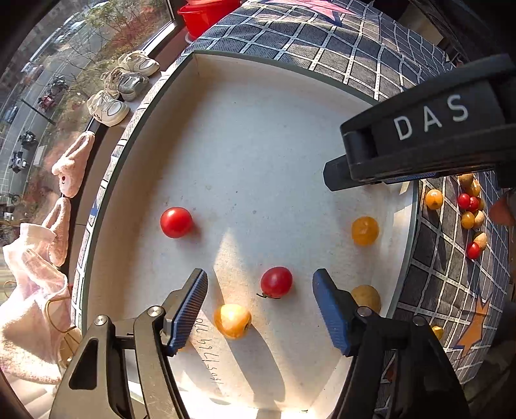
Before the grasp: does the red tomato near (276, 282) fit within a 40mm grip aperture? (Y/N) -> Y
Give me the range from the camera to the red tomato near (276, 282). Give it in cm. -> 11.8cm
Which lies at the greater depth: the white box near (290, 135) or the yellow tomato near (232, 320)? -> The white box
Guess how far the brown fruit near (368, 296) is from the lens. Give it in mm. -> 117mm
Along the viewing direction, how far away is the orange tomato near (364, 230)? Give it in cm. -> 12.7cm
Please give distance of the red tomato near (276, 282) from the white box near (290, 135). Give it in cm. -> 11.1cm
